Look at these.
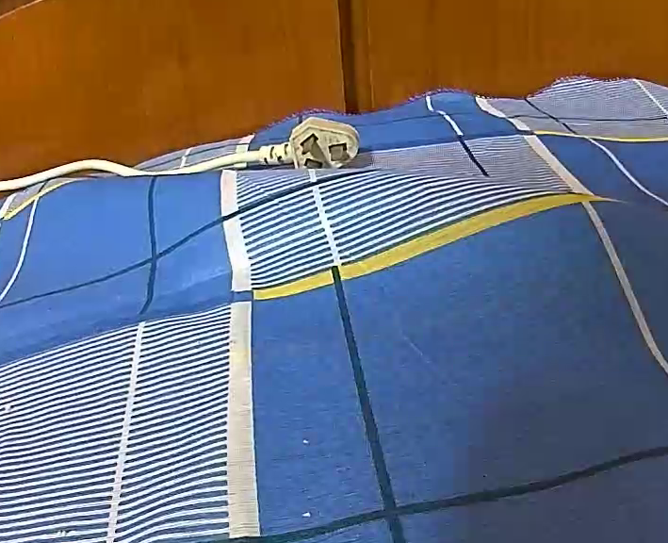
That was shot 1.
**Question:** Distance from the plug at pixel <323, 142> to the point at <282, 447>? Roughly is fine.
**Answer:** Approx. 20 centimeters.

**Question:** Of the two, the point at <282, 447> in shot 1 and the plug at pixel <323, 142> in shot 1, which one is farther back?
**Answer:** The plug at pixel <323, 142> in shot 1.

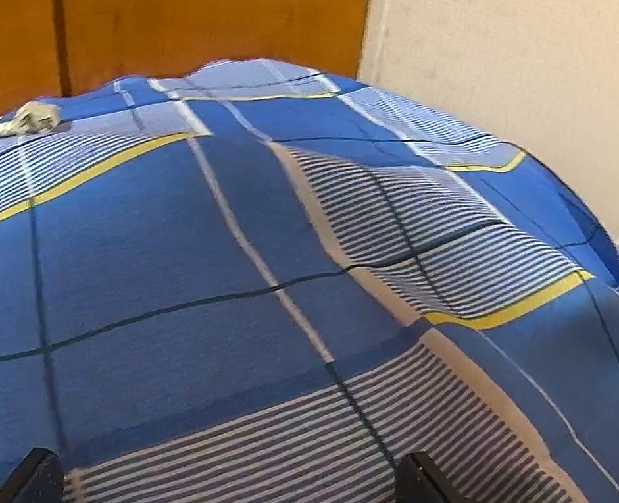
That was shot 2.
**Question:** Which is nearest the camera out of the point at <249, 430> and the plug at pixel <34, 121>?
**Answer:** The point at <249, 430>.

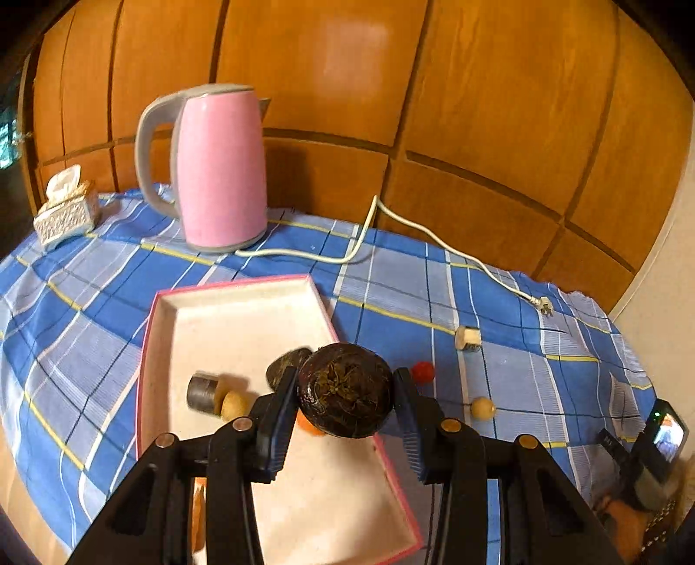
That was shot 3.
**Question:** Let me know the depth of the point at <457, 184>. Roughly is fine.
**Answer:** Approx. 43 centimeters.

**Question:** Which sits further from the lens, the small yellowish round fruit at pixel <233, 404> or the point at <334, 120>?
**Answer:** The point at <334, 120>.

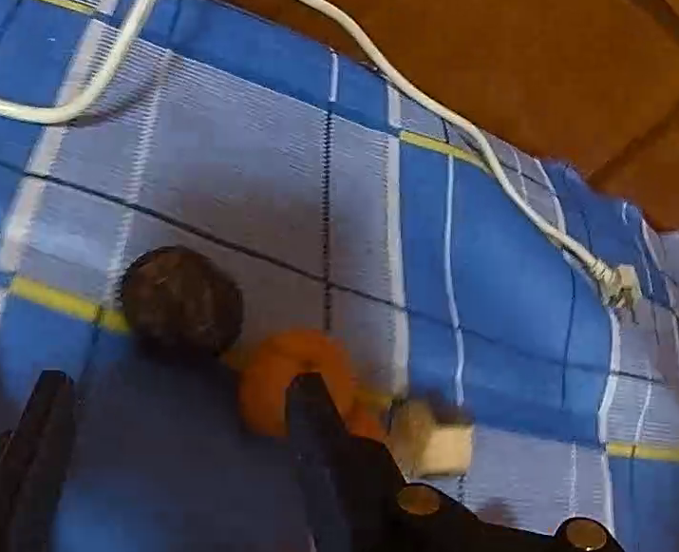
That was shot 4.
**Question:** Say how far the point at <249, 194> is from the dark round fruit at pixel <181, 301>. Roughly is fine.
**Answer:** Approx. 8 centimeters.

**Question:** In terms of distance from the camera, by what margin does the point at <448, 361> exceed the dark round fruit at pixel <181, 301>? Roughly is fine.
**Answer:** Approx. 10 centimeters.

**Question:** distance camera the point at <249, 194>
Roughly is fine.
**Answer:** Approx. 26 centimeters.

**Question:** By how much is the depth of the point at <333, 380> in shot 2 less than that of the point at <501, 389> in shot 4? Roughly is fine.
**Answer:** 16 centimeters.

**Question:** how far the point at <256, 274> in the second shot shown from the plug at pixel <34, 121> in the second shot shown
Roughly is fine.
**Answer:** Approx. 23 centimeters.

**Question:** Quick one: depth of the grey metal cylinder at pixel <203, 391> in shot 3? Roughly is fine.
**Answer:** Approx. 18 centimeters.

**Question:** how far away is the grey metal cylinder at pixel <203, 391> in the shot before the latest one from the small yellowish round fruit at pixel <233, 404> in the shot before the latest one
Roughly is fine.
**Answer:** Approx. 3 centimeters.

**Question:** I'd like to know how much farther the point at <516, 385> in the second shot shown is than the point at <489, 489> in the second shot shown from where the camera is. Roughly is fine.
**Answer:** Approx. 4 centimeters.

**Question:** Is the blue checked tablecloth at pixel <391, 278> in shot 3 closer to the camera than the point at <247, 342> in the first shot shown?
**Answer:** No.

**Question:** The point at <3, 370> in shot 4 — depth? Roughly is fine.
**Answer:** Approx. 16 centimeters.

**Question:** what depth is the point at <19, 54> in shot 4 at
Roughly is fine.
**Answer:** Approx. 22 centimeters.

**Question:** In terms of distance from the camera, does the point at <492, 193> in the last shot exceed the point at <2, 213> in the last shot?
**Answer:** Yes.

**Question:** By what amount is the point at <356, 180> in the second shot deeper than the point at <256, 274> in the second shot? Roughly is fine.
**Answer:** Approx. 4 centimeters.

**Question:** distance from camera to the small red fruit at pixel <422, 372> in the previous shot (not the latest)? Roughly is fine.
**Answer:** Approx. 26 centimeters.

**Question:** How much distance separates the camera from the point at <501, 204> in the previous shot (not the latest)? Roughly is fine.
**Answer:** Approx. 43 centimeters.

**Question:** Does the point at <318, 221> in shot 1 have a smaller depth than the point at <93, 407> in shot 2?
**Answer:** No.

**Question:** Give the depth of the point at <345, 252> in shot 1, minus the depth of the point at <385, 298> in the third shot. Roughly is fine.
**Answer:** -13 centimeters.

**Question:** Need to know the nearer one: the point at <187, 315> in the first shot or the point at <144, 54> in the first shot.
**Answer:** The point at <187, 315> in the first shot.

